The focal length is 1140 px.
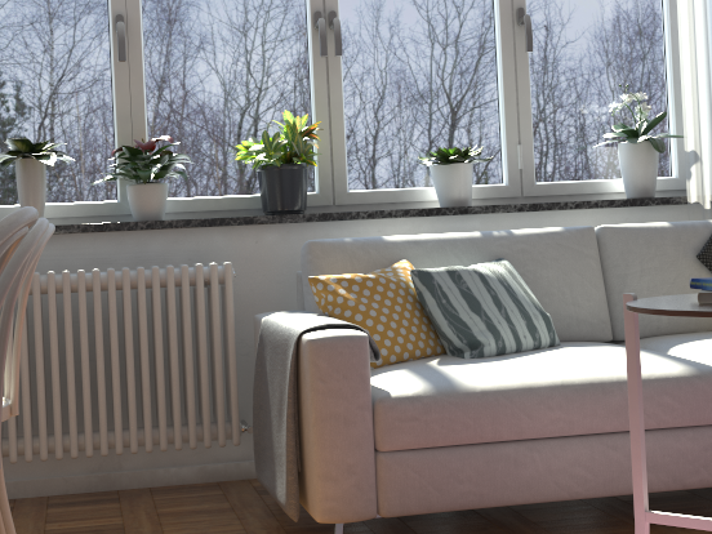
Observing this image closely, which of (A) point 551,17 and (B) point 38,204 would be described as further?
(A) point 551,17

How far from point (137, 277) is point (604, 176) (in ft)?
6.54

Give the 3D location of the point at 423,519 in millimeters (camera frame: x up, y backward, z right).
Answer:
(-748, -3464, 198)

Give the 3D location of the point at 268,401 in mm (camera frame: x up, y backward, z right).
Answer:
(-409, -3486, -266)

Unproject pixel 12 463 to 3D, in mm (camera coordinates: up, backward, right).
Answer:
(-645, -3699, -1125)

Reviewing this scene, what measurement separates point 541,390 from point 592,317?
89 centimetres

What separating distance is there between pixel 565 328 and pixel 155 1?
1.92 meters

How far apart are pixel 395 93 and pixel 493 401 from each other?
68.0 inches

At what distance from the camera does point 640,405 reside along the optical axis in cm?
278

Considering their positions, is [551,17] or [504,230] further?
[551,17]

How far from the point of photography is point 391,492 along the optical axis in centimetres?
305

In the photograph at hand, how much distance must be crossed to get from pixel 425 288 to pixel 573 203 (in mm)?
1016

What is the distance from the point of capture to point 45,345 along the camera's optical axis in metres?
3.92

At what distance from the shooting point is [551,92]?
15.2ft

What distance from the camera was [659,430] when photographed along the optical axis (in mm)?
3251

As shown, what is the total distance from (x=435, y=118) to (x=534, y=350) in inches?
49.5

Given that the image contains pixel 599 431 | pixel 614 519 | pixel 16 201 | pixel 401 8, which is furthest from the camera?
pixel 401 8

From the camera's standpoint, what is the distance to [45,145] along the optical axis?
393 cm

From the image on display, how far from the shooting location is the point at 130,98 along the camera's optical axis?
4187 millimetres

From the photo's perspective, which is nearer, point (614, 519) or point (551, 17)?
point (614, 519)

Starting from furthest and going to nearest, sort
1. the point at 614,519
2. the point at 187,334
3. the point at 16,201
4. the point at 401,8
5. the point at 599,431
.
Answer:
the point at 401,8 → the point at 16,201 → the point at 187,334 → the point at 614,519 → the point at 599,431

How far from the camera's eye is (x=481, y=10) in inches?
179

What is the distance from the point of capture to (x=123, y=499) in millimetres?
3831
